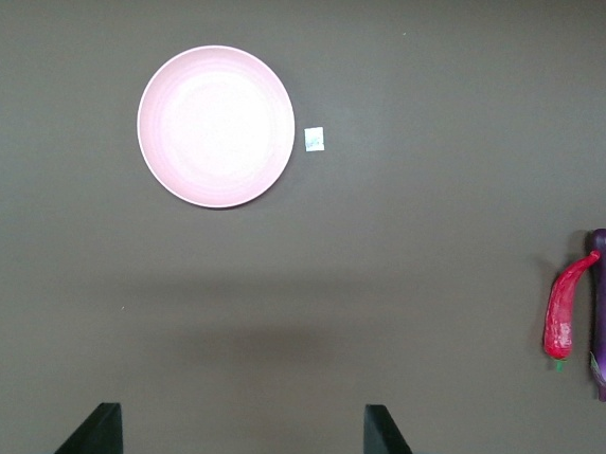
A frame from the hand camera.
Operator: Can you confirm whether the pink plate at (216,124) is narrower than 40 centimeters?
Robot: Yes
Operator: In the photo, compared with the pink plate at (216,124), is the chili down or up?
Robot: Down
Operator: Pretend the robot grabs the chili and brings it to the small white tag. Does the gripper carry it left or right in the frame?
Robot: Left
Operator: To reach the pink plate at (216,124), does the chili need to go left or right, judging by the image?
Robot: Left
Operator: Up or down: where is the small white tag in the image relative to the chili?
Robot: Up
